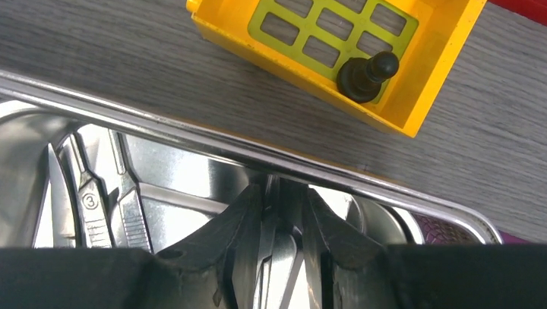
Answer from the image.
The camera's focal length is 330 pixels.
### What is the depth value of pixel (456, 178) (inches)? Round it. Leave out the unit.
7

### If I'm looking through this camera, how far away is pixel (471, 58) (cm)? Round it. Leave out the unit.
16

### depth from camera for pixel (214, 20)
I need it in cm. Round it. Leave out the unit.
14

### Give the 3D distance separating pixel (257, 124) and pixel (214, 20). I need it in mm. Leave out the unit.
49

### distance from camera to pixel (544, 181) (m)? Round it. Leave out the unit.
0.17

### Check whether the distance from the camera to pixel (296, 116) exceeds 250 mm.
No

